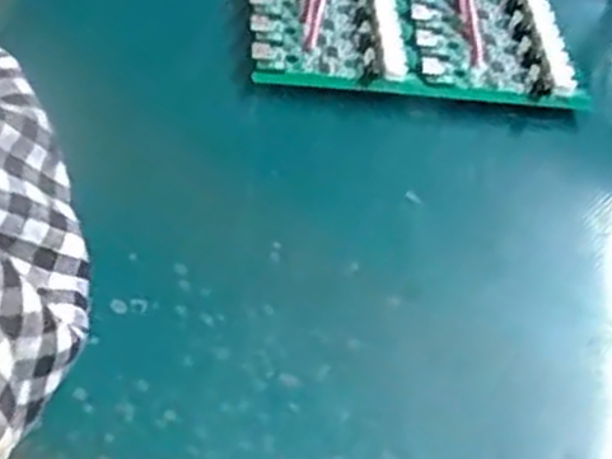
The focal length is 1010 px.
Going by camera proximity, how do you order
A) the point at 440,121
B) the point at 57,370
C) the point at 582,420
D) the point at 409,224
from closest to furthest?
the point at 57,370, the point at 582,420, the point at 409,224, the point at 440,121

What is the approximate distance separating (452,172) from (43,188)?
0.156m

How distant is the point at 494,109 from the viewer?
0.378m

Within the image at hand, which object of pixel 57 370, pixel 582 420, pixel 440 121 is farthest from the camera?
pixel 440 121

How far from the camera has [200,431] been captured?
0.277 meters

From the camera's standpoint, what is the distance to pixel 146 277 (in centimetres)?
30.6

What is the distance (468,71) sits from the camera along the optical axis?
380mm

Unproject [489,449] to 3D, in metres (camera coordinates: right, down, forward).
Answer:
(0.050, 0.061, 0.287)

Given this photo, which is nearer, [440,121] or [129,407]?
[129,407]

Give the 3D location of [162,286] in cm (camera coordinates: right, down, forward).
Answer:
(-4.4, 1.7, 30.4)

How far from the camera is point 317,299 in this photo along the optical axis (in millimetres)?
310

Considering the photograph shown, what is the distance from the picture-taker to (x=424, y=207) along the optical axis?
13.64 inches

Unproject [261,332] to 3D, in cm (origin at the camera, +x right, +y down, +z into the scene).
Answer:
(-1.3, 3.1, 29.9)

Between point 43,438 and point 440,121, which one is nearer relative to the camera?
point 43,438

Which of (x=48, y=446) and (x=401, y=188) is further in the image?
(x=401, y=188)

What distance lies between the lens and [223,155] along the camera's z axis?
14.03 inches

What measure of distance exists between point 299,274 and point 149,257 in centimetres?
4.7

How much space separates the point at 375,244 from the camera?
0.330m

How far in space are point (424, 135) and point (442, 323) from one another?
8.5 centimetres

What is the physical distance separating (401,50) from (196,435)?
17.1cm

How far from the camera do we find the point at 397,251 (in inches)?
13.00

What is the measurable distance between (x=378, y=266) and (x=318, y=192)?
35 mm

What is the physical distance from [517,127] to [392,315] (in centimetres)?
10.1
